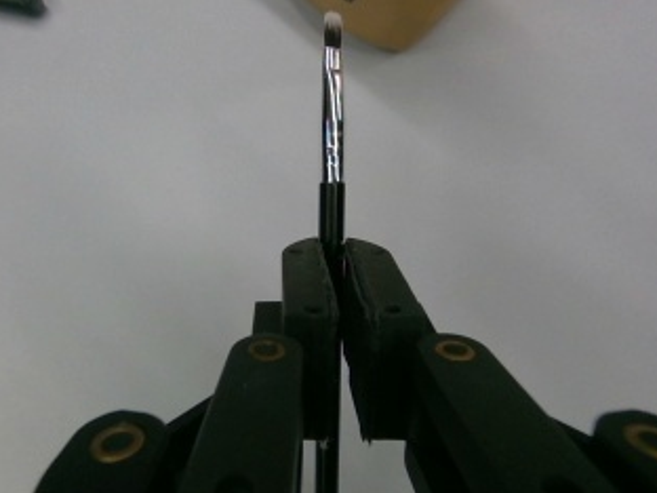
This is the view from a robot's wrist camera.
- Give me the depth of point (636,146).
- About 194 mm
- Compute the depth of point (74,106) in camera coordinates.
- About 182 mm
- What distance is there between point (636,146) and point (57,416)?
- About 249 mm
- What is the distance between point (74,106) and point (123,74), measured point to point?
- About 24 mm
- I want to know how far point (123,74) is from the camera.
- About 186 mm
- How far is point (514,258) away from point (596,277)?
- About 32 mm
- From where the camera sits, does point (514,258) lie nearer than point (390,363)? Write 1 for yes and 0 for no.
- 0
